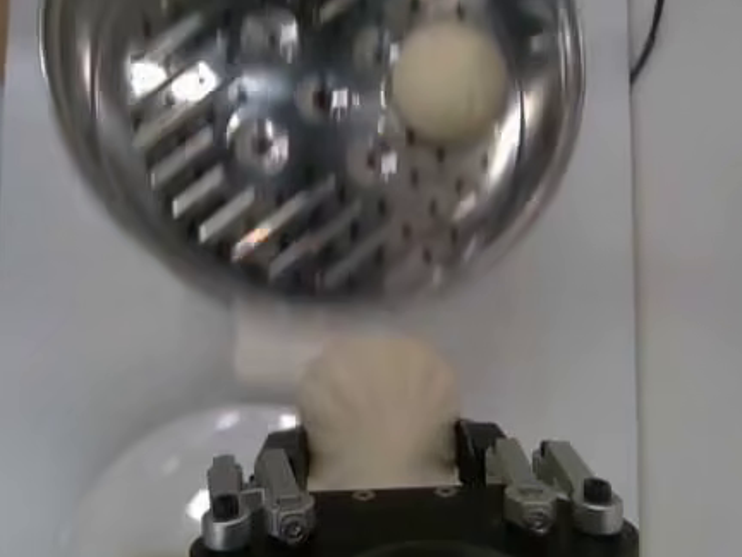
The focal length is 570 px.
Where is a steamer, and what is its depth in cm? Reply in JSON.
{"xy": [215, 205], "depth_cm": 36.1}
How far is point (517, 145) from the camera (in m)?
0.37
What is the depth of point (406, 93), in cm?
36.1
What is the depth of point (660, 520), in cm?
54.2
